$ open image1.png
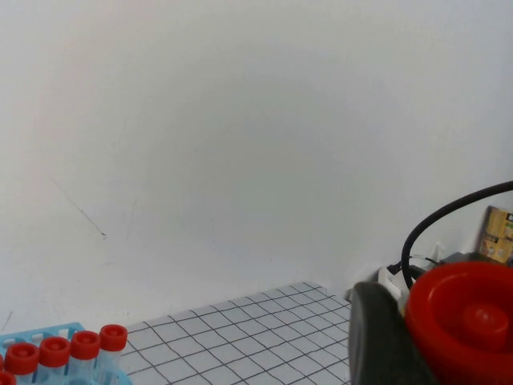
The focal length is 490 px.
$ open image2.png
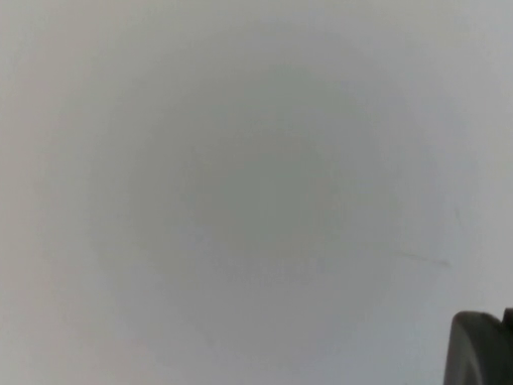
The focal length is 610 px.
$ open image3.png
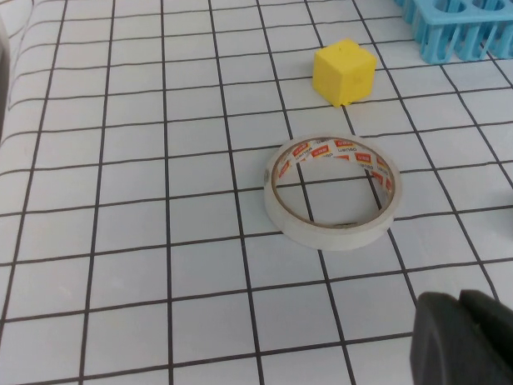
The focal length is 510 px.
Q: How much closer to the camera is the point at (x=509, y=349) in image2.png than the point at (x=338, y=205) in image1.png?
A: 0.898 m
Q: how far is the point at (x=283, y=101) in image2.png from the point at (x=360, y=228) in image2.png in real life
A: 0.155 m
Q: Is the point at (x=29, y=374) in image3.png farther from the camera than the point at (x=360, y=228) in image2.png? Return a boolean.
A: false
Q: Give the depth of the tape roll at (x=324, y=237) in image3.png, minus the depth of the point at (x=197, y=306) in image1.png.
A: -0.497 m
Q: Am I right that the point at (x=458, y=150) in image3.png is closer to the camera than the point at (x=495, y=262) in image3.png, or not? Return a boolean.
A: false
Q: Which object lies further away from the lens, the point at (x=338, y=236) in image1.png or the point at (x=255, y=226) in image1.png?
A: the point at (x=338, y=236) in image1.png
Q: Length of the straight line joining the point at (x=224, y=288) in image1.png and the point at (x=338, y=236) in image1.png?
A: 0.295 m
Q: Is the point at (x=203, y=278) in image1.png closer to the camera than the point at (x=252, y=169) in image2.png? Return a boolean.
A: false
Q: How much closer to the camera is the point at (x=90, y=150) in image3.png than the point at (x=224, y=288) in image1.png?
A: 0.453 m
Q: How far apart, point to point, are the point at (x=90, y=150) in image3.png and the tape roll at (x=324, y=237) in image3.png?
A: 0.204 m
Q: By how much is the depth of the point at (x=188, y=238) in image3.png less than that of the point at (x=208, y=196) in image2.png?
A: 0.202 m
